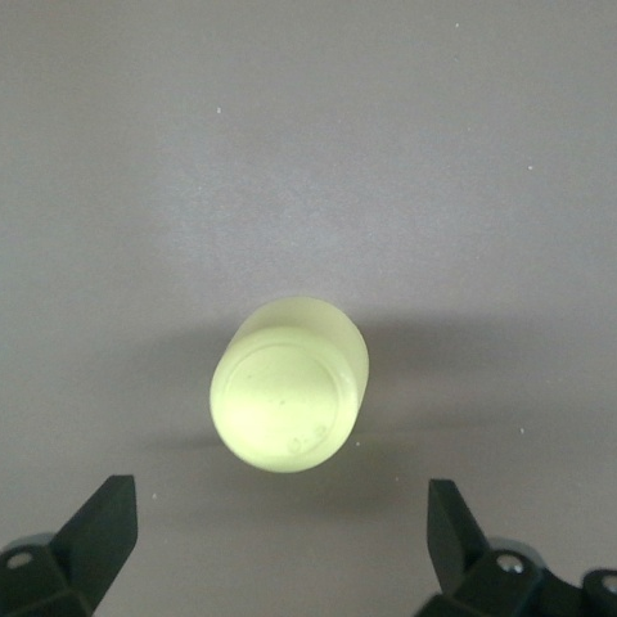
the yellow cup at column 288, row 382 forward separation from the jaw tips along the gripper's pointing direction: 1.0 in
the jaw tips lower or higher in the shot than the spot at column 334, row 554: higher
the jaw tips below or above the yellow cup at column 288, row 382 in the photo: below
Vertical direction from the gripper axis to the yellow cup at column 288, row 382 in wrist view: up
